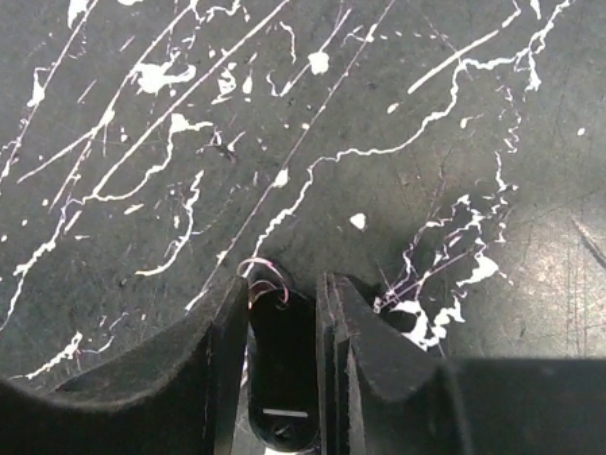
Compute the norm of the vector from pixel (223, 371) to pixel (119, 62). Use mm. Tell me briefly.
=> The 3D distance between pixel (223, 371) and pixel (119, 62) comes to 120mm.
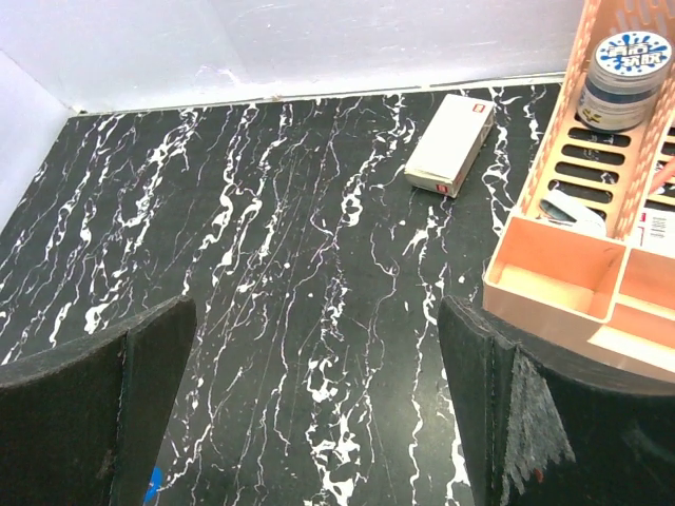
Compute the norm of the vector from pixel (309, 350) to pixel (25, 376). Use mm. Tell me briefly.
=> The 3D distance between pixel (309, 350) and pixel (25, 376) comes to 351mm.
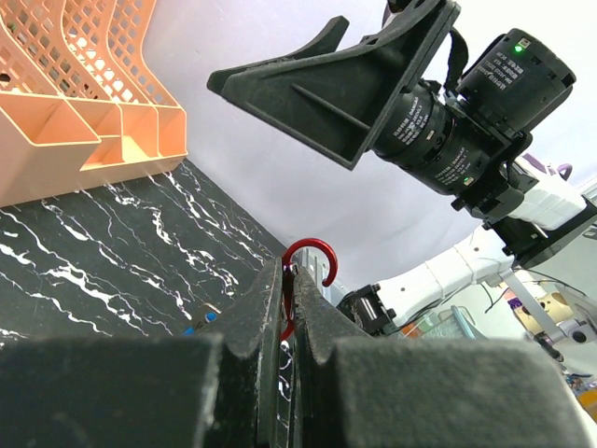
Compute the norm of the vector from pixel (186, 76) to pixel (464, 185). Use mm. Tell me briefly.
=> The 3D distance between pixel (186, 76) and pixel (464, 185) comes to 572mm.
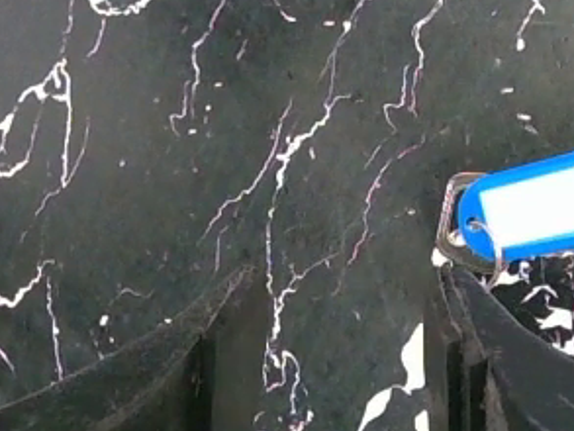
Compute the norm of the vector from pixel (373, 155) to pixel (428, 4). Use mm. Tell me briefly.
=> The 3D distance between pixel (373, 155) and pixel (428, 4) comes to 42mm.
